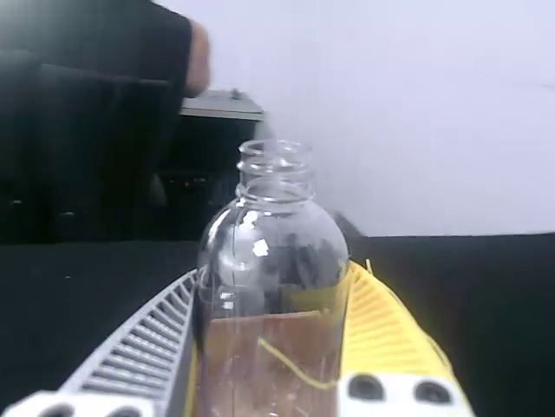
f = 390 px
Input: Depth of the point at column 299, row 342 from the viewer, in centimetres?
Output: ~10 centimeters.
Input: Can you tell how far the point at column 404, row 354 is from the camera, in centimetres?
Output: ~9 centimeters.
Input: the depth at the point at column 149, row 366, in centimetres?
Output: ~9 centimeters.
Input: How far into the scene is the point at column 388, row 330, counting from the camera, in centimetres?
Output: ~10 centimeters.
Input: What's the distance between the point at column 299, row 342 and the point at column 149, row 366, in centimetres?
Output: ~4 centimeters.
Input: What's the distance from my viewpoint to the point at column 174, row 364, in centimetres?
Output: ~9 centimeters.
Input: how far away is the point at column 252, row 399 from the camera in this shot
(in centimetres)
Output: ~10 centimeters.
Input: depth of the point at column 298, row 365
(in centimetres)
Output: ~10 centimeters.
